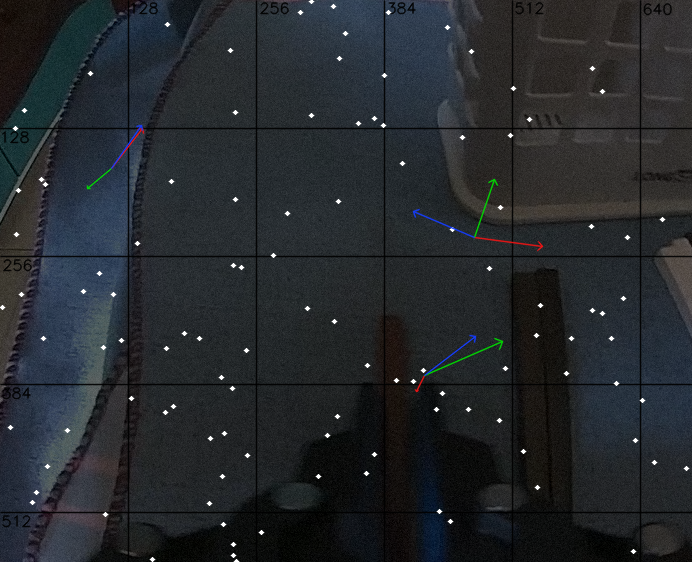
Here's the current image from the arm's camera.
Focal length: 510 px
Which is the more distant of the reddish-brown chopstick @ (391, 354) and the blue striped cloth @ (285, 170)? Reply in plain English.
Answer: The blue striped cloth is farther.
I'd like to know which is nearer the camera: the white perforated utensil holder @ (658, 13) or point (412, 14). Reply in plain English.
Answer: I'd say the white perforated utensil holder @ (658, 13).
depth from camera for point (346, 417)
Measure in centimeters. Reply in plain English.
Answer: It's 12.3 cm away.
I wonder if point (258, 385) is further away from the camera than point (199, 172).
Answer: No.
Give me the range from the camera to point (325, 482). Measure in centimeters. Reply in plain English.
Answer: The camera is 8.6 cm from point (325, 482).
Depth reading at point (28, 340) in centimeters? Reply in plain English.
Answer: It's about 13.8 cm away.
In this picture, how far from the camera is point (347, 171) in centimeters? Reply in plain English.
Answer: It's roughly 16.2 cm from the lens.
